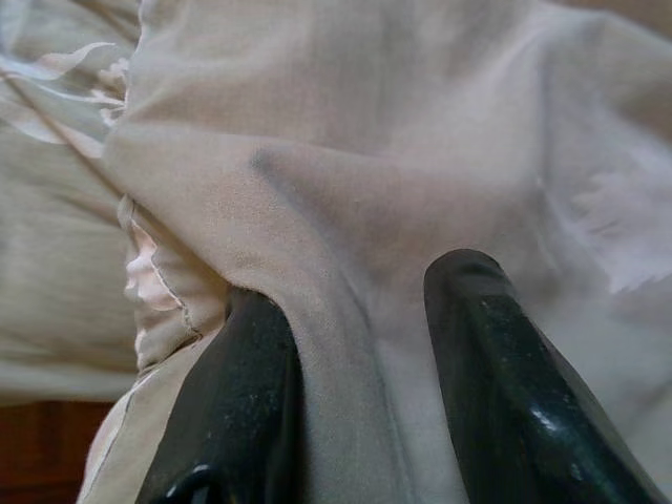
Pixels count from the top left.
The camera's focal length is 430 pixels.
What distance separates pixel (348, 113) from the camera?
Approx. 12.3 centimetres
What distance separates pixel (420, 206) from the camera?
Approx. 11.1 centimetres
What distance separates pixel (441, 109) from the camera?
Approx. 13.4 centimetres
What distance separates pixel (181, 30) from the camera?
Approx. 12.7 centimetres
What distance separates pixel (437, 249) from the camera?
Approx. 10.8 centimetres
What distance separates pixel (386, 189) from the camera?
Approx. 11.0 centimetres
